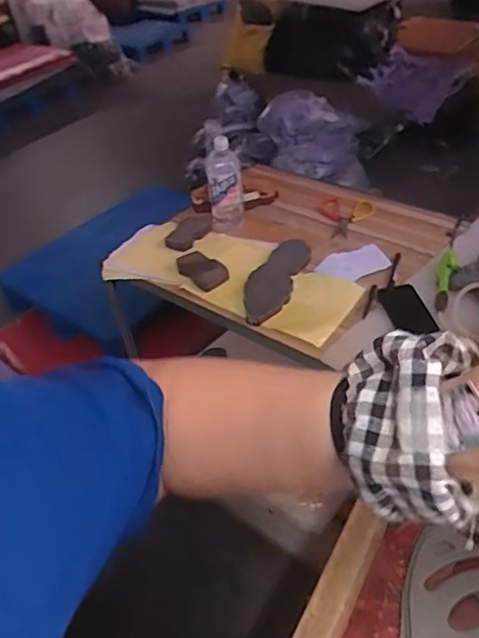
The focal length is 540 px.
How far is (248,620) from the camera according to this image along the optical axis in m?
1.22

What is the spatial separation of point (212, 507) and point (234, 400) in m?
1.10

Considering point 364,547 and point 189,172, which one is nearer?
point 364,547

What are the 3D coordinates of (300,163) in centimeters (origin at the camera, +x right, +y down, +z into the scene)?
(28.5, -72.5, 252.4)

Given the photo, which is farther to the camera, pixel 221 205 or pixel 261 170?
pixel 261 170

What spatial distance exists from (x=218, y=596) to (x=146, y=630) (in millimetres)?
173

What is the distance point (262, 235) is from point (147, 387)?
103.2cm

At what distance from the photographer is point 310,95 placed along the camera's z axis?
257.9 cm

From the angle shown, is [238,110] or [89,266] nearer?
[89,266]

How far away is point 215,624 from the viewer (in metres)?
1.22

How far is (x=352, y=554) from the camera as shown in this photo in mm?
471

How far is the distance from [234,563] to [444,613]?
0.92 metres

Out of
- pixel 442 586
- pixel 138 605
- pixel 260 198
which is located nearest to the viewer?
pixel 442 586

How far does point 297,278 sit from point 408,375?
945 millimetres

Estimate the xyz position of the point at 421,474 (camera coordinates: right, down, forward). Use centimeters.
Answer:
(7.1, 6.1, 20.9)

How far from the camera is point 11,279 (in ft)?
5.86

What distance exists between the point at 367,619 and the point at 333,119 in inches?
97.28

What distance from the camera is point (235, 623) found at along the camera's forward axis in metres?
1.22

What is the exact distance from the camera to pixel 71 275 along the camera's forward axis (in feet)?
6.18

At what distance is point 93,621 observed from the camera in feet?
3.85

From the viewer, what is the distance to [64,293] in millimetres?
1836

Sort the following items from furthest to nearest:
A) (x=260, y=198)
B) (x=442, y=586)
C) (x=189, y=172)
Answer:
1. (x=189, y=172)
2. (x=260, y=198)
3. (x=442, y=586)

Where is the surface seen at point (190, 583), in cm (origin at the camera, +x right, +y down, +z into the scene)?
(-11.4, 61.1, 125.0)
